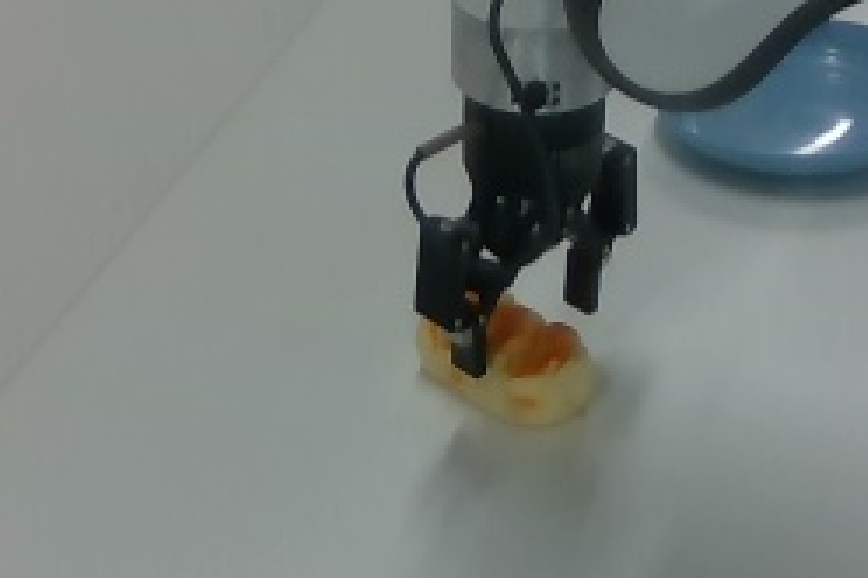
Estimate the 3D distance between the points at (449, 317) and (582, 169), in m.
0.104
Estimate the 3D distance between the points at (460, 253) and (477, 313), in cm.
4.7
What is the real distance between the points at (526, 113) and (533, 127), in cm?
1.8
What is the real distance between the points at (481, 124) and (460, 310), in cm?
10.1
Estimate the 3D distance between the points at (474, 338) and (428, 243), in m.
0.069
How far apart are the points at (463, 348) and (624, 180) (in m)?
0.131
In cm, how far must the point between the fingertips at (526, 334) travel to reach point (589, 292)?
4.5
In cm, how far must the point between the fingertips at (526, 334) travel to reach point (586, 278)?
4.7
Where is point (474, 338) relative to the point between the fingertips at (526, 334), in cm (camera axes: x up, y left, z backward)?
-0.3, 3.3, 4.6
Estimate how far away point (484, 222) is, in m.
1.124
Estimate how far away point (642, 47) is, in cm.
92.9
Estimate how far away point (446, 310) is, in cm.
112.9
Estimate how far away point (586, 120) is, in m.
1.089
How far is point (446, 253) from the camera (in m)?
1.113
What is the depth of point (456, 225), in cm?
111.6
